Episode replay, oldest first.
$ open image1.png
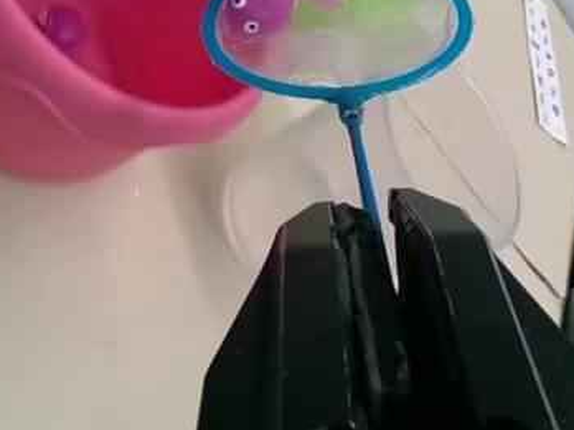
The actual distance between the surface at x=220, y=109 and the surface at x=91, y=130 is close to 0.040 meters.
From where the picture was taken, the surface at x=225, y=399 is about 0.065 meters away.
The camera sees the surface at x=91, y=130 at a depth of 0.195 meters.
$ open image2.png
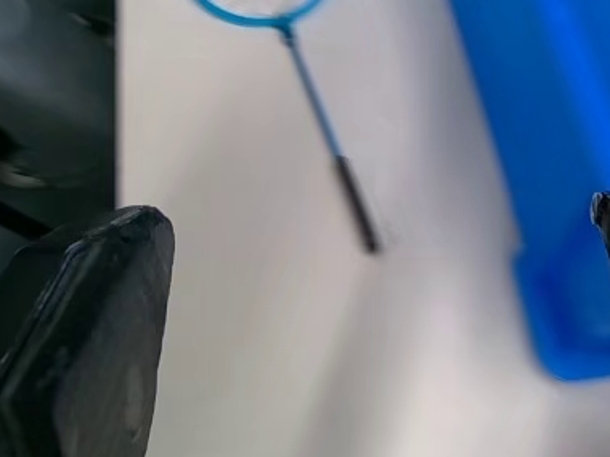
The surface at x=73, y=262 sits 0.072 meters from the camera.
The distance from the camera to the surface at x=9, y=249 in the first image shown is 0.252 meters.
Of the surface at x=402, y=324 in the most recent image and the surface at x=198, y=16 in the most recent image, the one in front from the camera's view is the surface at x=402, y=324 in the most recent image.
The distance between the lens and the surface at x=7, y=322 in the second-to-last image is 0.247 meters.
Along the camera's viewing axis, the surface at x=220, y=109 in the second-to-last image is 0.210 meters out.
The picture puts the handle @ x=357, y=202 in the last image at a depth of 0.253 meters.
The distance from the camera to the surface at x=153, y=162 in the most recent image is 0.261 meters.
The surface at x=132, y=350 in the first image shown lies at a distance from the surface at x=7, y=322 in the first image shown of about 0.050 meters.
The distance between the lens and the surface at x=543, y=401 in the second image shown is 0.222 meters.
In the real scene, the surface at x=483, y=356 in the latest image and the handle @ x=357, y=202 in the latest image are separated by 0.075 meters, point to point.
